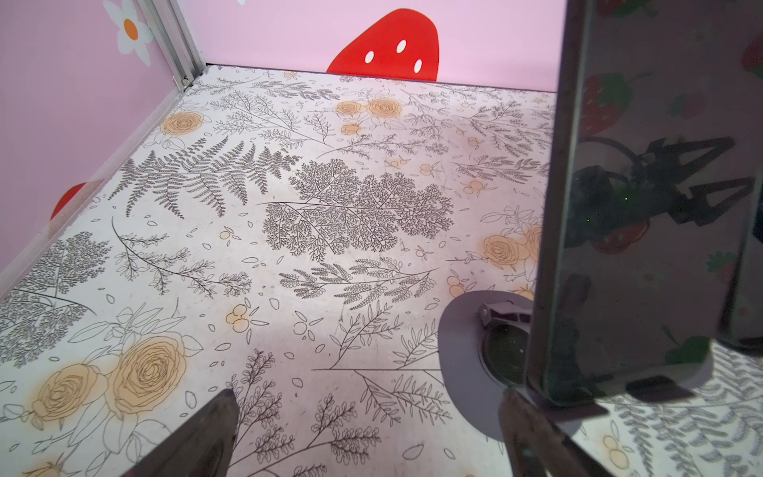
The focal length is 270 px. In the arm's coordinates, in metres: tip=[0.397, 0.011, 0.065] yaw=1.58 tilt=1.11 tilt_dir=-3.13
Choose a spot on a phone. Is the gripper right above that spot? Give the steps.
Phone: pixel (655, 156)
Where the gripper would land: (368, 425)
Error right in the picture ≈ 0.083 m
Error up in the picture ≈ 0.050 m
Picture right, in the arm's axes = (cos(yaw), sin(yaw)) = (cos(1.58), sin(1.58)) = (-0.009, 1.000)
Picture up, in the arm's axes = (-sin(yaw), cos(yaw)) = (-1.000, -0.009)
Move = error right * picture right + error up * picture up = 0.083 * (-0.009, 1.000) + 0.050 * (-1.000, -0.009) = (-0.051, 0.083) m
Target = tip + move = (0.397, 0.011) + (-0.051, 0.083) = (0.346, 0.094) m
Length of the move = sqrt((-0.051)^2 + 0.083^2) = 0.097 m
Lined up (within 0.02 m)? 0.097 >= 0.02, so no
